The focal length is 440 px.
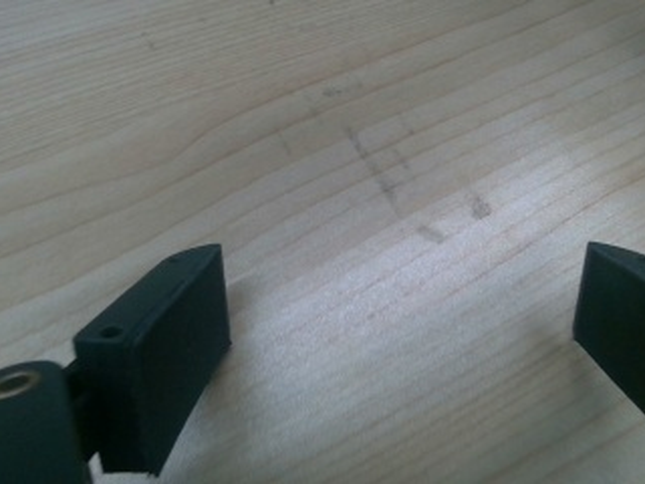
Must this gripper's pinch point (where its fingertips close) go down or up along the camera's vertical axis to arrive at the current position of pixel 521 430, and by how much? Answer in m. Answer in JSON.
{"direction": "down", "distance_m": 0.036}

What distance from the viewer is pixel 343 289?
4.35 inches

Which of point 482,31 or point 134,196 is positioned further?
point 482,31

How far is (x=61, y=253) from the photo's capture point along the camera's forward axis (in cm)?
11.7

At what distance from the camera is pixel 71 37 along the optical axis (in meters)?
0.145

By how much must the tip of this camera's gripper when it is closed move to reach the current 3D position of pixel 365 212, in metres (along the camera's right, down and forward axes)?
(-0.007, -0.015, 0.006)

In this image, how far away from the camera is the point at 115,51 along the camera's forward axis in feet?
0.469

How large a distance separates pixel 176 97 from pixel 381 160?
0.065 m

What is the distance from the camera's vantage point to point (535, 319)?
0.105m

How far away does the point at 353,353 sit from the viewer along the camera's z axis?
10.5 centimetres

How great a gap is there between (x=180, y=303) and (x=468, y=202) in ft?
0.263

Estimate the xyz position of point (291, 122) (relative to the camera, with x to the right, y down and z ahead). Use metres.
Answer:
(-0.009, -0.035, 0.131)

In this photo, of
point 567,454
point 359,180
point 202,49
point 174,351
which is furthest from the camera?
point 202,49

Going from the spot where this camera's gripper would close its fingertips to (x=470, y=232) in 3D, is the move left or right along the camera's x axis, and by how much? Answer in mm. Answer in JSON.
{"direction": "right", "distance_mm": 21}

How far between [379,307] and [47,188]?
0.095 metres

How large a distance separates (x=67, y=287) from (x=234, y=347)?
0.045 m

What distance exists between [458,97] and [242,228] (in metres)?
0.077

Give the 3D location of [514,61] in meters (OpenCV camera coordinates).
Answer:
(0.064, -0.060, 0.139)

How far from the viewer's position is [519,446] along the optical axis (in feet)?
0.313

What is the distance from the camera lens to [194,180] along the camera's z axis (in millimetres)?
124

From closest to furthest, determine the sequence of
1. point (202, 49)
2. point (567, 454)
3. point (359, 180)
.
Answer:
point (567, 454) → point (359, 180) → point (202, 49)

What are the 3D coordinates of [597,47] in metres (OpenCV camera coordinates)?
(0.095, -0.067, 0.142)

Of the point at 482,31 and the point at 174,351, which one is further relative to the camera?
the point at 482,31

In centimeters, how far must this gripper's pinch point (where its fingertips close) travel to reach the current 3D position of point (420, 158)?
3.5

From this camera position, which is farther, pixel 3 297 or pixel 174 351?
pixel 3 297

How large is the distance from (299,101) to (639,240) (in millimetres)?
105

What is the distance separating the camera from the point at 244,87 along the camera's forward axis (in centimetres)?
13.6
